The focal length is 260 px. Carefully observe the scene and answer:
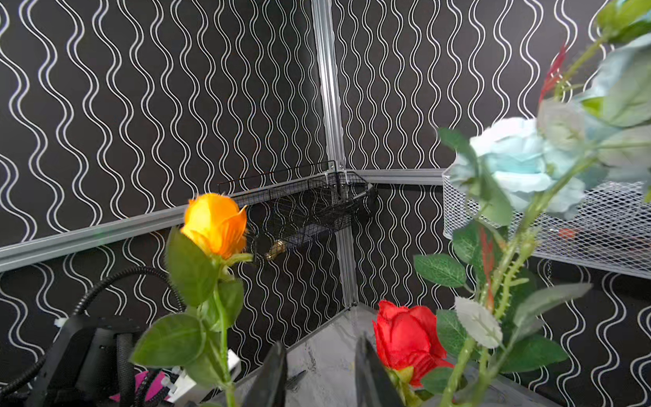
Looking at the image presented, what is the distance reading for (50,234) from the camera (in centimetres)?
42.1

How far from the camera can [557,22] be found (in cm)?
41.1

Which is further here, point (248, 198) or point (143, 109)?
point (248, 198)

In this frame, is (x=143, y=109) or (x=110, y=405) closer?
(x=110, y=405)

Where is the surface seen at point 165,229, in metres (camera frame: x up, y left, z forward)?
(-0.050, 0.324, 0.528)

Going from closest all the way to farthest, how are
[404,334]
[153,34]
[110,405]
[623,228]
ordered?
[404,334], [110,405], [623,228], [153,34]

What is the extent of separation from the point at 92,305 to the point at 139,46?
44.7 centimetres

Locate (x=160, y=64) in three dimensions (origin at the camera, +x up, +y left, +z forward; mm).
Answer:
(246, 312, 495)

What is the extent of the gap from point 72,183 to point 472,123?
72.9 cm

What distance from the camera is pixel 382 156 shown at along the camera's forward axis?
69.8 cm

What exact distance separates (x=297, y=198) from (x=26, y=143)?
51.3 cm

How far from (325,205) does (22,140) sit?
0.622 metres

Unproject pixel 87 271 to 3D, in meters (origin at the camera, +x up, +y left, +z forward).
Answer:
(-0.113, 0.419, 0.455)

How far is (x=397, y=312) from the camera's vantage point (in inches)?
8.35

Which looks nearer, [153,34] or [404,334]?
[404,334]

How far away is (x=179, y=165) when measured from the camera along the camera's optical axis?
0.534 meters

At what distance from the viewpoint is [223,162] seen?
0.591m

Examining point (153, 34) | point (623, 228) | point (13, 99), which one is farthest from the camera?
point (153, 34)

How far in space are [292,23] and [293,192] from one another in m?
0.407

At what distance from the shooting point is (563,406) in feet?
1.617

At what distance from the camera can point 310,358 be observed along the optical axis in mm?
645

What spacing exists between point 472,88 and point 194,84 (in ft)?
1.817

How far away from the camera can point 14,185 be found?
0.390 m
